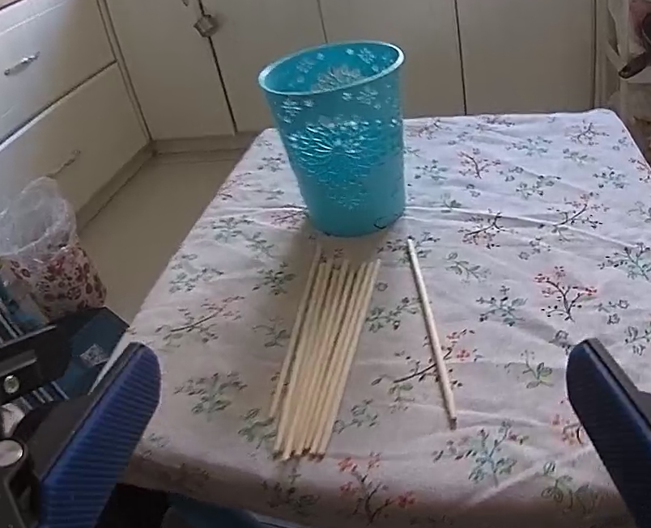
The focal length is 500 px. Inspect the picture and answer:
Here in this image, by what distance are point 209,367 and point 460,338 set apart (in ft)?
0.646

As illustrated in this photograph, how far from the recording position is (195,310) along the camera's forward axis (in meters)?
0.443

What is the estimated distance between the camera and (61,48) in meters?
1.268

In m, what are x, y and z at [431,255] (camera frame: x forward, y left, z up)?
(0.442, -0.095, 0.007)

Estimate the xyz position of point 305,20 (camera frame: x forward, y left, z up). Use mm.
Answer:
(1273, 64, 676)

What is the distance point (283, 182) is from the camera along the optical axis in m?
0.588

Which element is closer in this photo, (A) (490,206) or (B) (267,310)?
(B) (267,310)

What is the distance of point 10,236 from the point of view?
1.000 meters

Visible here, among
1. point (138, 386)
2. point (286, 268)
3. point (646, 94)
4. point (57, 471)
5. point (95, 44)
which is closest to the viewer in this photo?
point (57, 471)

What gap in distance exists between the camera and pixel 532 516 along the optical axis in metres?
0.247

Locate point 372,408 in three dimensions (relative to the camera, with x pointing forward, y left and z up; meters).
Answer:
(0.330, -0.031, -0.100)

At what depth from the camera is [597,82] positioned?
1126mm

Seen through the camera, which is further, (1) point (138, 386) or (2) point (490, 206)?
(2) point (490, 206)

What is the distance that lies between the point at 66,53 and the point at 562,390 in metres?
1.559

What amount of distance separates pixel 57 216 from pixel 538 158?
3.293ft

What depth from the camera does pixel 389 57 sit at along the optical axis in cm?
44.0

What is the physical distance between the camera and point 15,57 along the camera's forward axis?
43.61 inches

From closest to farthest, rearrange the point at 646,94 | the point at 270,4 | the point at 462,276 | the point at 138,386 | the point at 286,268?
the point at 138,386 → the point at 462,276 → the point at 286,268 → the point at 646,94 → the point at 270,4

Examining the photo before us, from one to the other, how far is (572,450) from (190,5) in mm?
1490

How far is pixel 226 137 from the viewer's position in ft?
5.339

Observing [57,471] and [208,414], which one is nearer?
[57,471]

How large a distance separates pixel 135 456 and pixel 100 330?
2.807ft

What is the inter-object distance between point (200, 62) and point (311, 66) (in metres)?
1.134
